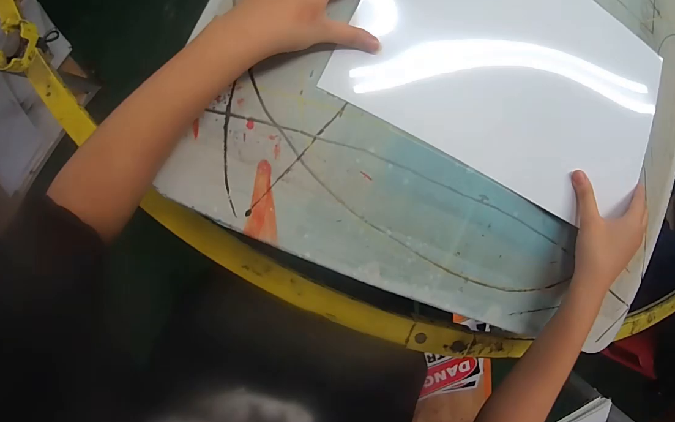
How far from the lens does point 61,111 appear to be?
0.401 meters

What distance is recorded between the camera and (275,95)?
296 millimetres

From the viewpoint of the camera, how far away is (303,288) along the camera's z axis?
471 mm

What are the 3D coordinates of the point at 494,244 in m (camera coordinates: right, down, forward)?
(0.150, 0.034, 0.340)

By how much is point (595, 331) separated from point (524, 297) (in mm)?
138

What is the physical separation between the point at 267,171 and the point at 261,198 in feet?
0.074

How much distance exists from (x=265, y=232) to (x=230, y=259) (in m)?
0.173

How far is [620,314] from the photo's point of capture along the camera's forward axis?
0.377 metres

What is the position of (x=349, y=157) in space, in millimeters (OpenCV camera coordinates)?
(10, -44, 311)

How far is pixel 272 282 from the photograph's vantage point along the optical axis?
18.42 inches

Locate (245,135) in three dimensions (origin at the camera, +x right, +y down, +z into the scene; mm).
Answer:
(-76, -61, 299)

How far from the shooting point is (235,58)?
0.757ft

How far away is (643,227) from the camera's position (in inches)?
11.39

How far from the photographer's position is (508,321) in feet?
1.208

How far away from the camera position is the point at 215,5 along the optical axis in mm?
277
